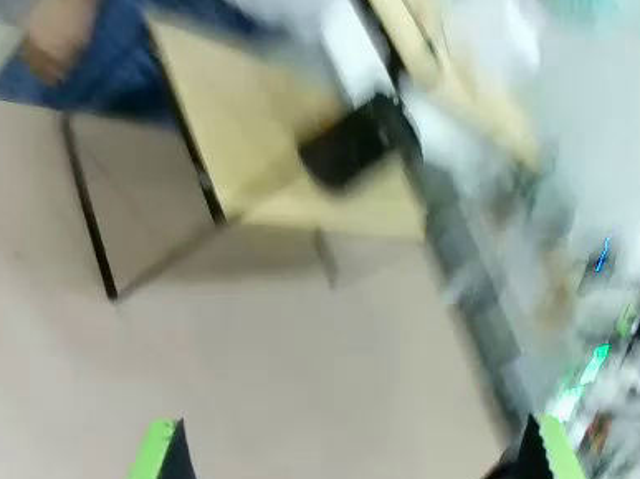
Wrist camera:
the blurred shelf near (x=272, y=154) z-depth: 55.5 centimeters
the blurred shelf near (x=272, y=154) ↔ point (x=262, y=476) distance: 32.5 centimeters
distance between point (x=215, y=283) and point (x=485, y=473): 66.9 centimeters
